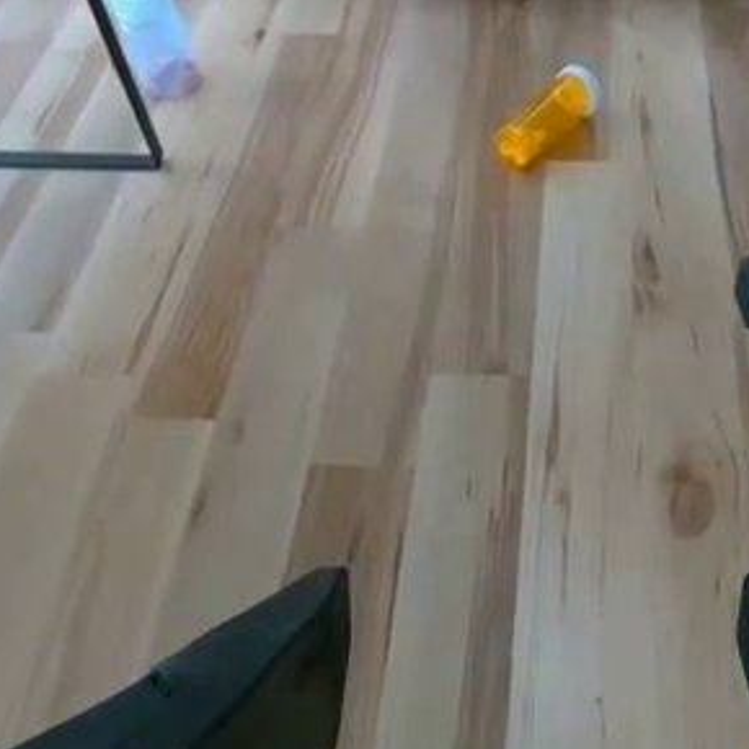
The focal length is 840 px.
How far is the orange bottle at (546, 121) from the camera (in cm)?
46.5
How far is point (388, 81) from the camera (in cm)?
48.8
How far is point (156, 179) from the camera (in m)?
0.449
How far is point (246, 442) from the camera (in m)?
0.357
